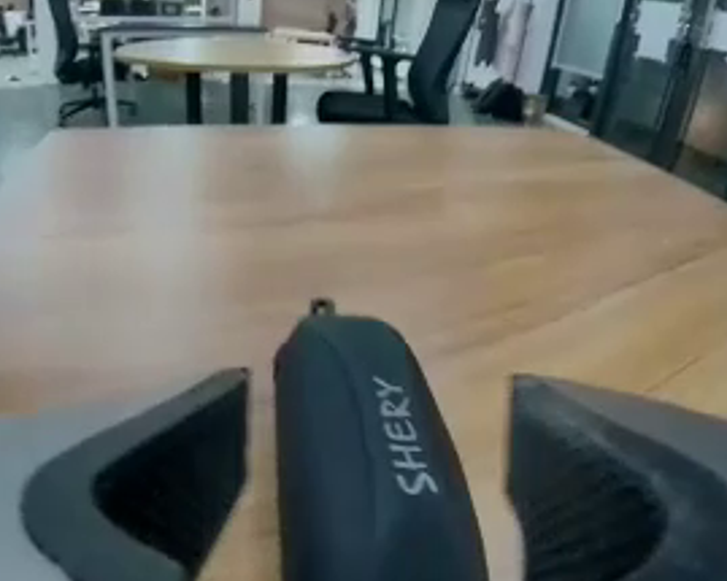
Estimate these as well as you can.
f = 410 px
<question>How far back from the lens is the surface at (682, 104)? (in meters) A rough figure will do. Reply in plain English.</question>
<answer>The depth of the surface at (682, 104) is 2.58 meters.</answer>
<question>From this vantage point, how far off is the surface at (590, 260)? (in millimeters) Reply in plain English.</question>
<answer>From the viewpoint of this photo, the surface at (590, 260) is 332 millimeters away.</answer>
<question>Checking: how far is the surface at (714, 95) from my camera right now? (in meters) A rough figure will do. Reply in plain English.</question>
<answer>The camera sees the surface at (714, 95) at a depth of 2.32 meters.</answer>
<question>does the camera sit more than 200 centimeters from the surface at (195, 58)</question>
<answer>no</answer>
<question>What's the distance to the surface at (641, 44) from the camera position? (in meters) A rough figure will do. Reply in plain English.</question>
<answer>Looking through the camera, the surface at (641, 44) is about 2.71 meters away.</answer>
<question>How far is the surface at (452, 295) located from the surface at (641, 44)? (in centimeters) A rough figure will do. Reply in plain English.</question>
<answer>The vector from the surface at (452, 295) to the surface at (641, 44) has a length of 399 centimeters.</answer>
